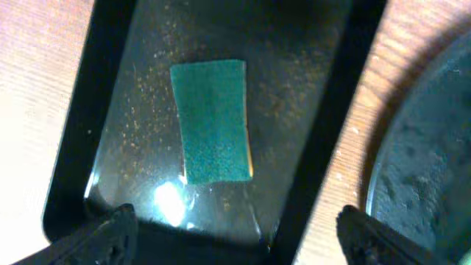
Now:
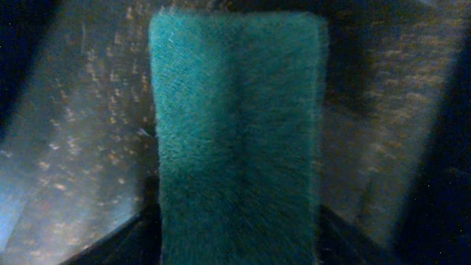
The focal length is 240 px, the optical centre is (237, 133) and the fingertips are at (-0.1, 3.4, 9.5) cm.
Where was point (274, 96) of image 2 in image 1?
[225, 96]
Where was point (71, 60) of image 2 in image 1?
[130, 82]
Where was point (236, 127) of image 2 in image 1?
[211, 111]
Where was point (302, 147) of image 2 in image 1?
[239, 118]
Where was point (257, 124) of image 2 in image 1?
[219, 108]
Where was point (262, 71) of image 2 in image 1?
[220, 86]
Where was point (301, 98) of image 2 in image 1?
[238, 95]
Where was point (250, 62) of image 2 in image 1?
[214, 83]
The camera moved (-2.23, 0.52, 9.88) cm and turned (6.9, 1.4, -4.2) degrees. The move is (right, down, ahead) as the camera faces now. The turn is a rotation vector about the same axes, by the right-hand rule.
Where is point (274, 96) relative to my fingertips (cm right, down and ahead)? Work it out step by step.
Match in image 1: (225, 96)
Lens distortion: small
Without the rotation = (225, 96) rotated by (-6.9, -1.4, 4.2) degrees = (221, 124)
Shift in x = 221 - 274 = -53 px
Pixels from centre = 221 - 237 = -16 px
Depth = (focal length * move right - pixels from centre * move ahead) / shift = (240 * (-2.23) - (-16) * 9.88) / (-53) = (-535.2 - (-158.08)) / (-53) = -377.12 / (-53) = 7.1 cm
Right of the camera = (x - centre x) * depth / focal length = (274 - 237) * 7.1 / 240 = 1.1 cm
Down from the camera = (y - centre y) * depth / focal length = (96 - 133) * 7.1 / 240 = -1.1 cm
Offset = (right, down, depth) - fingertips = (1.1, -1.1, 7.1) - (-0.1, 3.4, 9.5) = (1.2, -4.5, -2.4) cm
Would closing now pinch that exact spot? no
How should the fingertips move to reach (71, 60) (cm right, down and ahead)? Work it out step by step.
Match in image 1: (130, 82)
Lens distortion: small
Without the rotation = (130, 82) rotated by (-6.9, -1.4, 4.2) degrees = (128, 103)
Shift in x = 128 - 71 = 57 px
Pixels from centre = 128 - 237 = -109 px
Depth = (focal length * move right - pixels from centre * move ahead) / shift = (240 * (-2.23) - (-109) * 9.88) / 57 = (-535.2 - (-1076.92)) / 57 = 541.72 / 57 = 9.5 cm
Right of the camera = (x - centre x) * depth / focal length = (71 - 237) * 9.5 / 240 = -6.6 cm
Down from the camera = (y - centre y) * depth / focal length = (60 - 133) * 9.5 / 240 = -2.9 cm
Offset = (right, down, depth) - fingertips = (-6.6, -2.9, 9.5) - (-0.1, 3.4, 9.5) = (-6.5, -6.3, 0.0) cm
Would closing now pinch that exact spot? no
